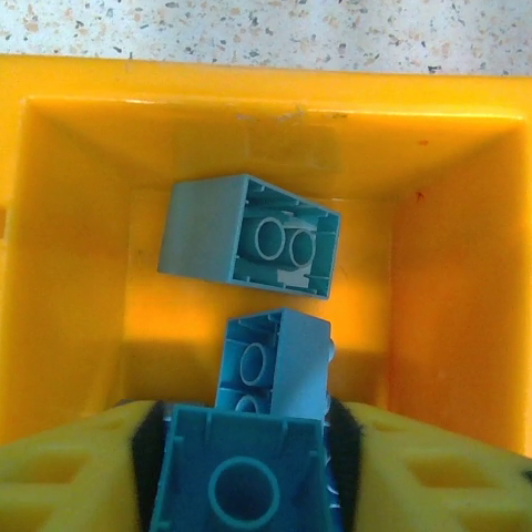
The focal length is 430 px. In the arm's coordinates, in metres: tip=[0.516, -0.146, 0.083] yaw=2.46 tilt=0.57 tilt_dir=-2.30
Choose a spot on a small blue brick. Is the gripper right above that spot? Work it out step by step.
Small blue brick: pixel (239, 471)
Where the gripper would land: (247, 423)
Error right in the image ≈ -0.002 m
Error up in the image ≈ -0.007 m
Image right, in the arm's axes = (cos(yaw), sin(yaw)) = (cos(2.46), sin(2.46)) = (-0.777, 0.630)
Image up, in the arm's axes = (-sin(yaw), cos(yaw)) = (-0.630, -0.777)
Move = error right * image right + error up * image up = -0.002 * (-0.777, 0.630) + (-0.007) * (-0.630, -0.777) = (0.006, 0.004) m
Target = tip + move = (0.516, -0.146) + (0.006, 0.004) = (0.522, -0.142) m
Distance to move = sqrt(0.006^2 + 0.004^2) = 0.007 m
Lined up (within 0.02 m)? 0.007 < 0.02, so yes
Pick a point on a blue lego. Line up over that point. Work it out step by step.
Blue lego: pixel (237, 229)
Where the gripper would land: (247, 423)
Error right in the image ≈ -0.003 m
Error up in the image ≈ 0.047 m
Image right, in the arm's axes = (cos(yaw), sin(yaw)) = (cos(2.46), sin(2.46)) = (-0.777, 0.630)
Image up, in the arm's axes = (-sin(yaw), cos(yaw)) = (-0.630, -0.777)
Move = error right * image right + error up * image up = -0.003 * (-0.777, 0.630) + 0.047 * (-0.630, -0.777) = (-0.027, -0.038) m
Target = tip + move = (0.516, -0.146) + (-0.027, -0.038) = (0.489, -0.184) m
Distance to move = sqrt((-0.027)^2 + (-0.038)^2) = 0.047 m
Lined up to begin with (within 0.02 m)? 0.047 >= 0.02, so no
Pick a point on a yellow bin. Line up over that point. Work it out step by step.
Yellow bin: pixel (442, 171)
Where the gripper would land: (247, 423)
Error right in the image ≈ 0.052 m
Error up in the image ≈ 0.061 m
Image right, in the arm's axes = (cos(yaw), sin(yaw)) = (cos(2.46), sin(2.46)) = (-0.777, 0.630)
Image up, in the arm's axes = (-sin(yaw), cos(yaw)) = (-0.630, -0.777)
Move = error right * image right + error up * image up = 0.052 * (-0.777, 0.630) + 0.061 * (-0.630, -0.777) = (-0.079, -0.015) m
Target = tip + move = (0.516, -0.146) + (-0.079, -0.015) = (0.437, -0.161) m
Distance to move = sqrt((-0.079)^2 + (-0.015)^2) = 0.080 m
Lined up to begin with (within 0.02 m)? 0.080 >= 0.02, so no
